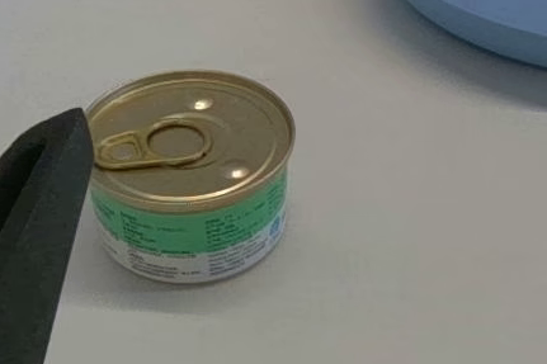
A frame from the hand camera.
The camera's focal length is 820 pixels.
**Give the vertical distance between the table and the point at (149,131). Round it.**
3 centimetres.

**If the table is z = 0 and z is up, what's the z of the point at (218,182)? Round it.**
3 centimetres.

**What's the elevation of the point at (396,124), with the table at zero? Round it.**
0 centimetres.

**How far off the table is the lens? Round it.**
19 centimetres.

